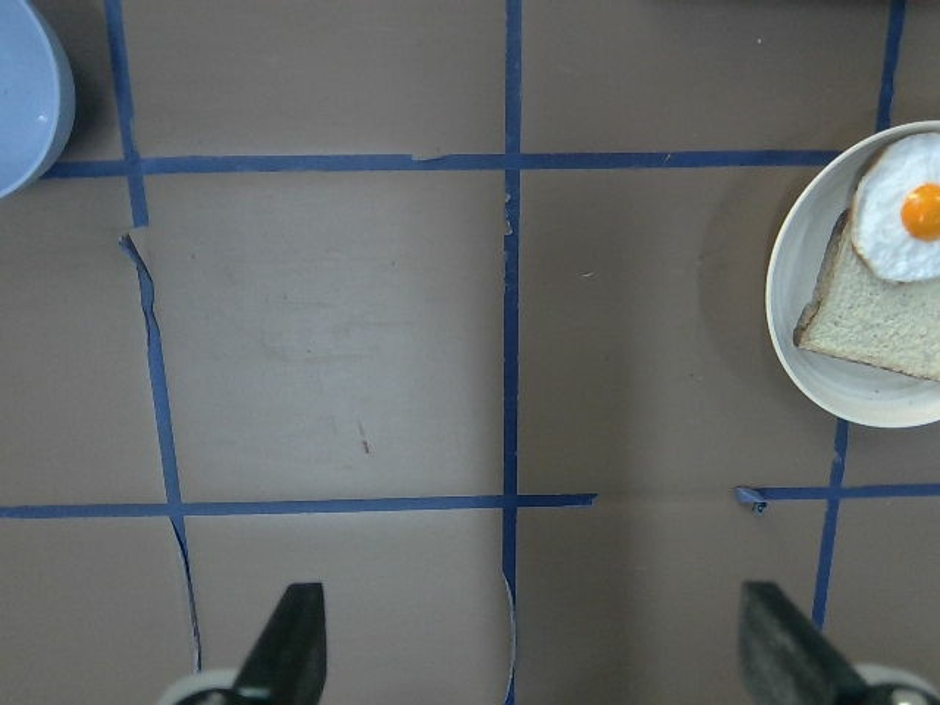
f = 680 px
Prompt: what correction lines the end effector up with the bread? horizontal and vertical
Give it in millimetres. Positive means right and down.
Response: (+245, -48)

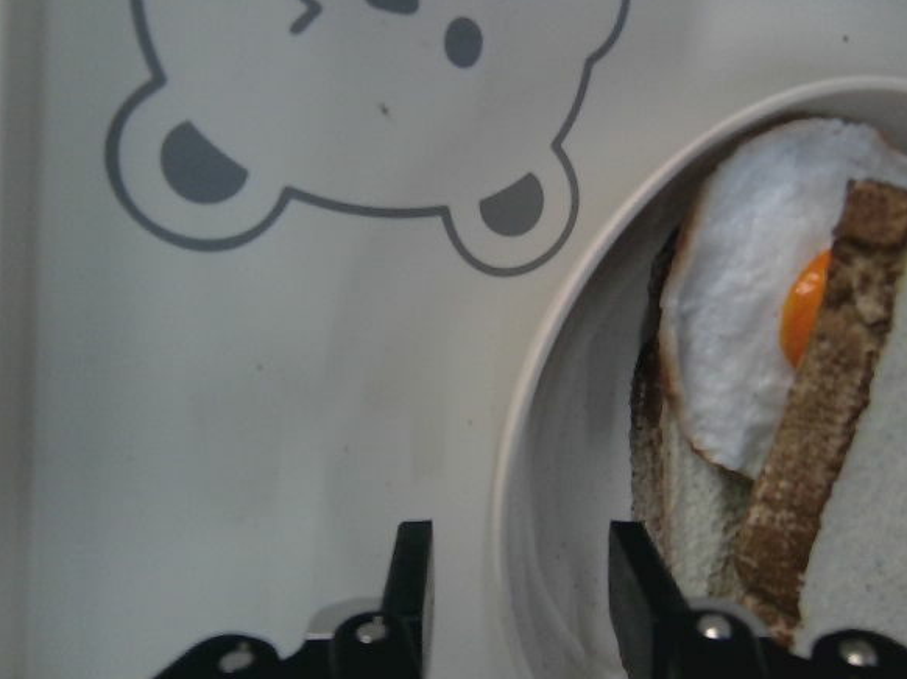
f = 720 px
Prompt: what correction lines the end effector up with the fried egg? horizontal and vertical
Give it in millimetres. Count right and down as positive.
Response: (+53, -59)

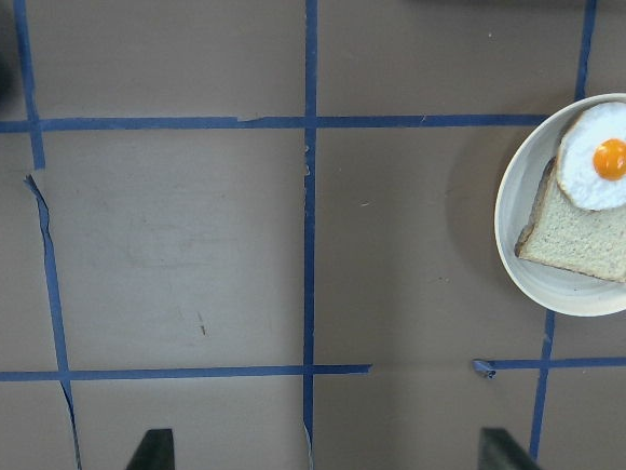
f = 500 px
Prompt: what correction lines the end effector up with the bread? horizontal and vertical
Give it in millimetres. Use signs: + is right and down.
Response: (+241, -46)

